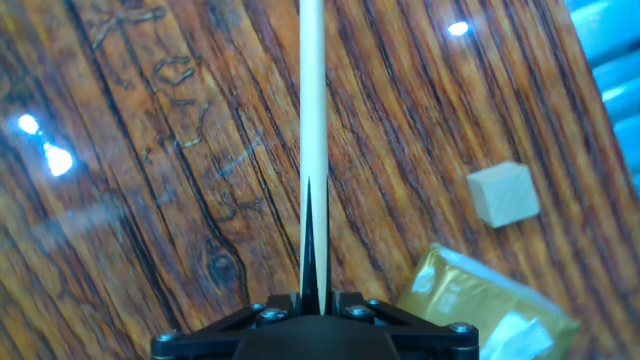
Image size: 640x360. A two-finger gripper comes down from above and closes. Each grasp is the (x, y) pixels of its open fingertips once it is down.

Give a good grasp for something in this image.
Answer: [[457, 203], [534, 177]]

